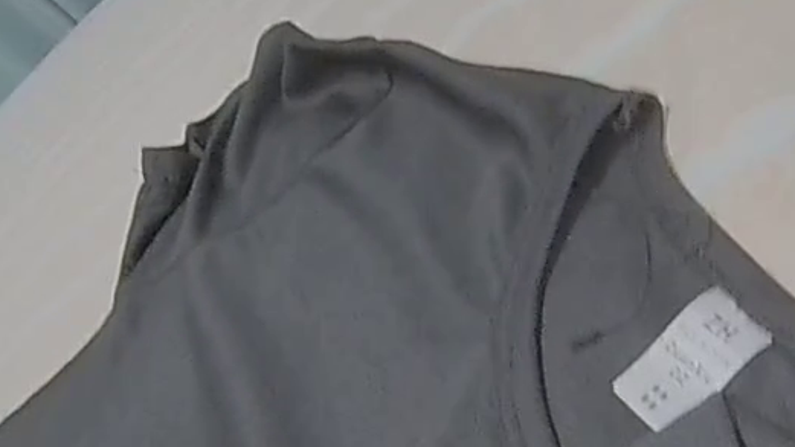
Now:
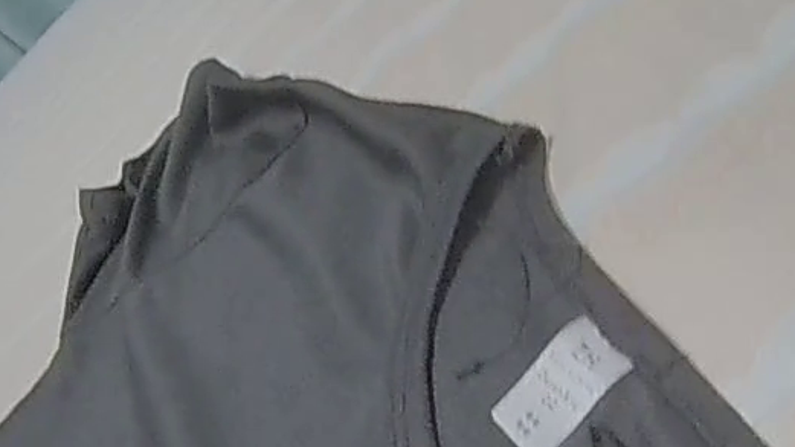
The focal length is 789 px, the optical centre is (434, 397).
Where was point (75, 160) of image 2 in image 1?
[134, 124]
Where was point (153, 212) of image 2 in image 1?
[219, 174]
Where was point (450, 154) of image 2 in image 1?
[562, 118]
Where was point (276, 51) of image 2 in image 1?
[357, 15]
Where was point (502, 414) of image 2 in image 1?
[624, 386]
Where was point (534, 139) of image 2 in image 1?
[652, 107]
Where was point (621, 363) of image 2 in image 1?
[760, 337]
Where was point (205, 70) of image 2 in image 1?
[279, 32]
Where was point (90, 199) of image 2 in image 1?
[153, 157]
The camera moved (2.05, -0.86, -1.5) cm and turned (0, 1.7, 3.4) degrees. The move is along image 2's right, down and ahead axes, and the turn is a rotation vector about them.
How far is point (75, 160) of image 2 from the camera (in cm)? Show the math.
Match in image 1: (134, 124)
Lens distortion: too large to triangulate
Depth ≈ 55.3 cm
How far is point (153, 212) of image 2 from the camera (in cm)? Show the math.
Match in image 1: (219, 174)
Lens distortion: too large to triangulate
Depth ≈ 37.2 cm
